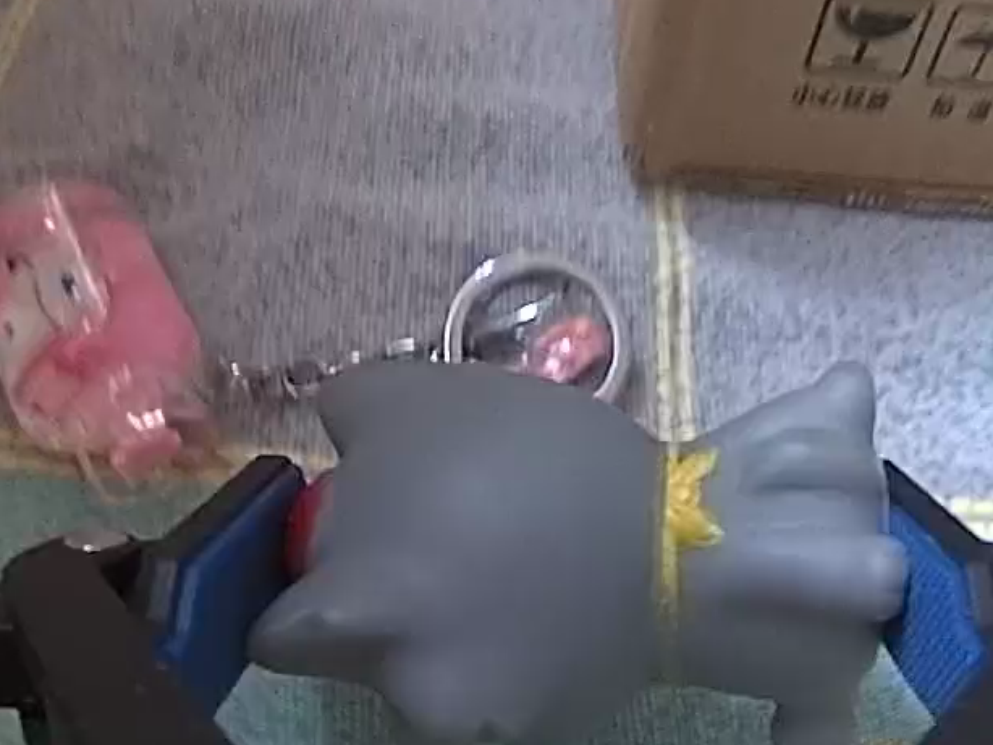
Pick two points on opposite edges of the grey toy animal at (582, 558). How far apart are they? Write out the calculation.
Actual size ≈ 6.1 cm
Edges: (302, 555), (904, 562)
Apparent size = √((904 - 302)² + (562 - 555)²) = 602 px
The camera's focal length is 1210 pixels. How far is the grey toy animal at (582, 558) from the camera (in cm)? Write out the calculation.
Depth = focal length · actual size / apparent size = 1210 · 6.1 / 602 = 12.3 cm
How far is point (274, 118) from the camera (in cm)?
23.4
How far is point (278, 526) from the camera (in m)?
0.121
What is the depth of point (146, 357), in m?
0.175
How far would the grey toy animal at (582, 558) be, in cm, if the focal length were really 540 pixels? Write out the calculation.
Depth = focal length · actual size / apparent size = 540 · 6.1 / 602 = 5.5 cm
